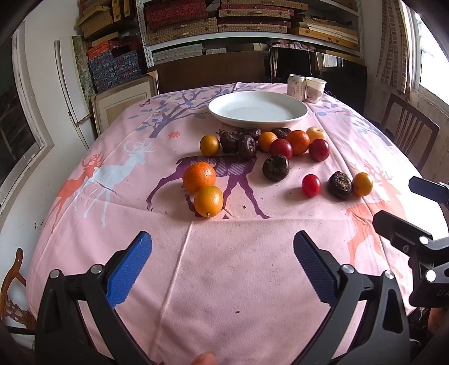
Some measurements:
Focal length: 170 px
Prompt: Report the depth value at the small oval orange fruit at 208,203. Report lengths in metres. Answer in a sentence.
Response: The estimated depth of the small oval orange fruit at 208,203 from the camera is 0.197 metres.

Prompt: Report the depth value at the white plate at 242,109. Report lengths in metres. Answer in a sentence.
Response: The estimated depth of the white plate at 242,109 from the camera is 0.445 metres.

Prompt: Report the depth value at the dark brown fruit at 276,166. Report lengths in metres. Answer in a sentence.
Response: The estimated depth of the dark brown fruit at 276,166 from the camera is 0.240 metres.

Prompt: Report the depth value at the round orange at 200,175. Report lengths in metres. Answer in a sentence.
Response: The estimated depth of the round orange at 200,175 from the camera is 0.217 metres.

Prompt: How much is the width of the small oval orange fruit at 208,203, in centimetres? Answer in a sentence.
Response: The small oval orange fruit at 208,203 has a width of 3.5 centimetres.

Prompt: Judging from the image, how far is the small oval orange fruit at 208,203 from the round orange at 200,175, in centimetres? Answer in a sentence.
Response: The real-world distance between the small oval orange fruit at 208,203 and the round orange at 200,175 is approximately 4.0 centimetres.

